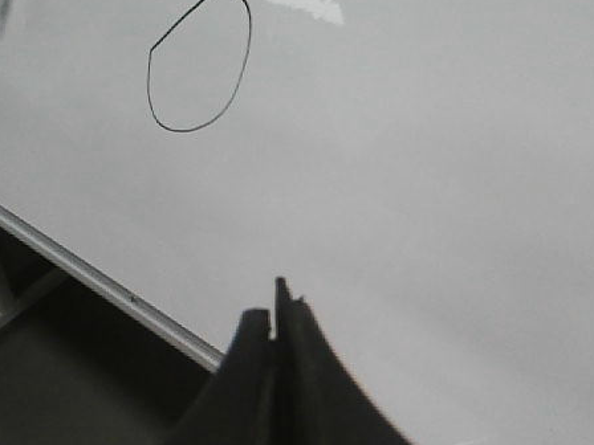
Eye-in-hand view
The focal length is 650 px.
**Question:** What's the camera's distance to the spot at (313, 92)? (in centimeters)
**Answer:** 44.5 cm

**Question:** Where along the depth axis is the spot at (333, 294), counting from the camera? (in centimeters)
**Answer:** 45.4 cm

**Question:** How far apart are the spot at (118, 138) and the spot at (324, 31) in real space, point to point? (in centimeters)
**Answer:** 20.4 cm

**Question:** Tell me the distance between the spot at (525, 424) and the spot at (333, 294). (in centimeters)
**Answer:** 13.9 cm

**Question:** Is the spot at (541, 208) less than 55 cm away from where the picture was taken?
**Answer:** Yes

**Question:** how far the spot at (370, 199) from the spot at (541, 208)
(in centimeters)
**Answer:** 10.5 cm

**Question:** Range to the spot at (370, 199)? (in centimeters)
**Answer:** 43.2 cm

**Question:** Is the spot at (118, 138) nearer to the camera than the spot at (525, 424), or the other way round?
**Answer:** The spot at (525, 424)

